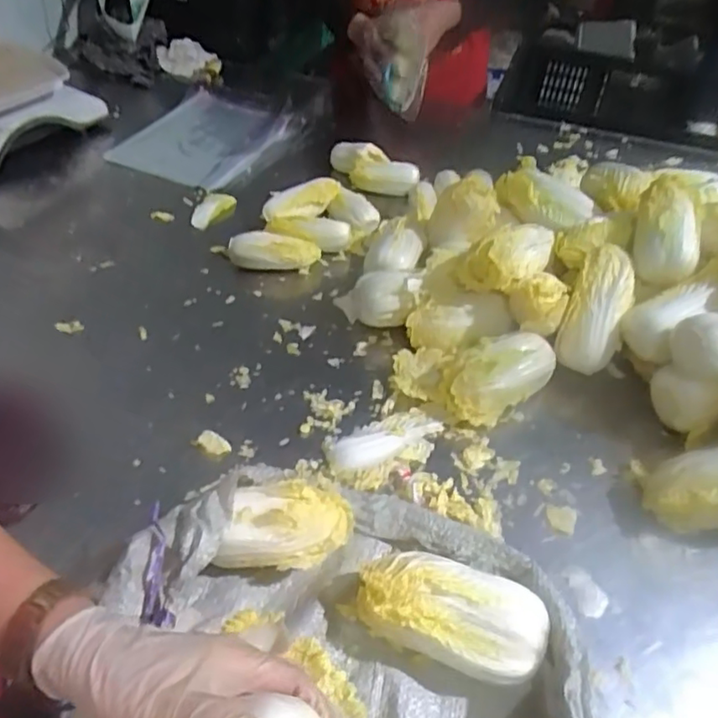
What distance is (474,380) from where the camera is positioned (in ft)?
2.112

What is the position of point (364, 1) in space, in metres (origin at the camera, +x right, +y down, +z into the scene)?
(0.011, -0.706, 1.185)

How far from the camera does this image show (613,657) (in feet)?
1.665

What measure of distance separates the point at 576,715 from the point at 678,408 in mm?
358

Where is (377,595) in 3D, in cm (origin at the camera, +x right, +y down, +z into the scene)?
(1.4, 18.6, 47.6)

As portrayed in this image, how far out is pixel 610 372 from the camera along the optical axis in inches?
29.25

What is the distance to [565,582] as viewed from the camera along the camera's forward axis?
0.552 metres

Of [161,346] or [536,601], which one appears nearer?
[536,601]

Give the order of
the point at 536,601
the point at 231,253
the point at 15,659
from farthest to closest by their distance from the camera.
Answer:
the point at 231,253, the point at 536,601, the point at 15,659

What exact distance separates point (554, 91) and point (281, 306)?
1.264 meters

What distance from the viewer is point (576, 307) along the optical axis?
0.695 metres

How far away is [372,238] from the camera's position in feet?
2.881

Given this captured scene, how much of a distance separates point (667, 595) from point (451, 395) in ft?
0.898

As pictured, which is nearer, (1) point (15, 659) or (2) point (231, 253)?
(1) point (15, 659)

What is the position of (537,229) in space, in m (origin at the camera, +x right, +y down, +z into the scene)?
(0.219, -0.159, 0.743)

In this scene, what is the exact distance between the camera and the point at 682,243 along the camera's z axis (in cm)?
67.3

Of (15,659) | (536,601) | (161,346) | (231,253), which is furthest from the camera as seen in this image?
(231,253)

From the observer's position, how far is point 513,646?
17.85 inches

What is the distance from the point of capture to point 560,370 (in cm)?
76.1

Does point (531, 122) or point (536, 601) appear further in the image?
point (531, 122)

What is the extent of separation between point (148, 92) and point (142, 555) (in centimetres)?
103.6

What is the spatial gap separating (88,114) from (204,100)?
0.838ft

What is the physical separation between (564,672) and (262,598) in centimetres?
24.8
